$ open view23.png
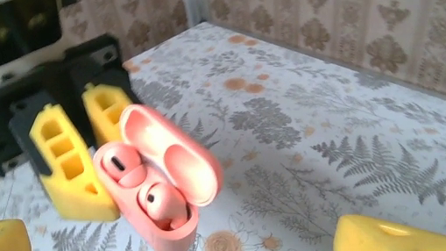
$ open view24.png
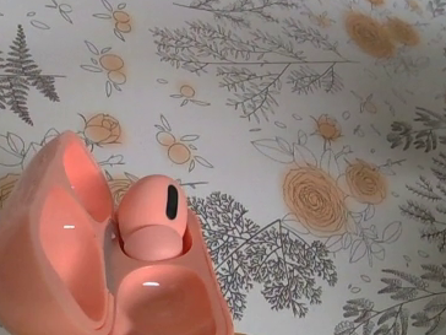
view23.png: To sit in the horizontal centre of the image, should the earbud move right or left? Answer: right
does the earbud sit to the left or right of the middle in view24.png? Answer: left
